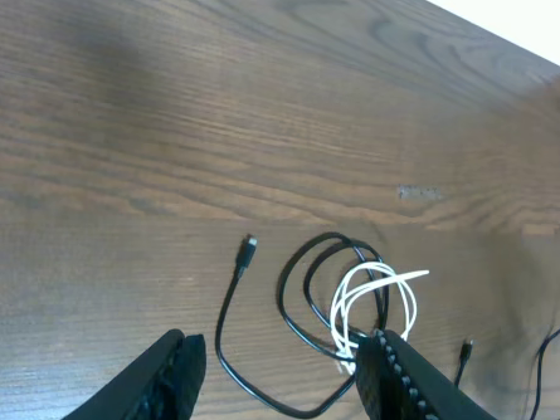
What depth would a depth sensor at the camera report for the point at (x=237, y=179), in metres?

approximately 0.381 meters

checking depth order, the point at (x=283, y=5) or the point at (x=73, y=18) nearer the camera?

the point at (x=73, y=18)

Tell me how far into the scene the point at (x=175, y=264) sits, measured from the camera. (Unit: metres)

approximately 0.336 meters

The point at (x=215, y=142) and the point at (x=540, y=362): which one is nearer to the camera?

the point at (x=215, y=142)

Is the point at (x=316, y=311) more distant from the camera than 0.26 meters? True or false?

true

